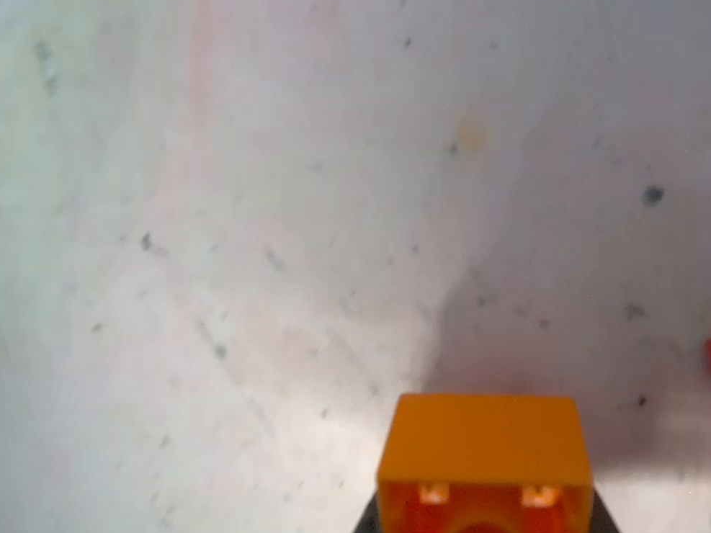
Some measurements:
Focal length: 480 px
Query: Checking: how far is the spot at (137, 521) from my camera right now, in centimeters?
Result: 16.0 centimeters.
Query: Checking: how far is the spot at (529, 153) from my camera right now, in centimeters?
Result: 8.2 centimeters.
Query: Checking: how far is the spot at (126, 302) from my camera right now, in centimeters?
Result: 13.3 centimeters.
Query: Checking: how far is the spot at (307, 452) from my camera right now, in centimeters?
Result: 12.7 centimeters.
